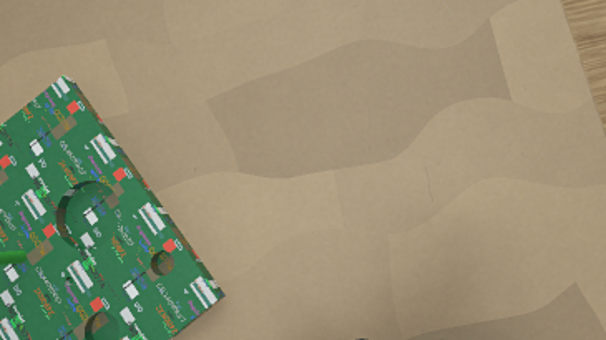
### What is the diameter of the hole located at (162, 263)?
1.5 cm.

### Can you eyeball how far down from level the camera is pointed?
78°.

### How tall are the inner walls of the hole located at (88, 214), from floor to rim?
0.9 cm.

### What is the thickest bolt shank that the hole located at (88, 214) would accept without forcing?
4.3 cm.

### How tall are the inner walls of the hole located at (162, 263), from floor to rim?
0.8 cm.

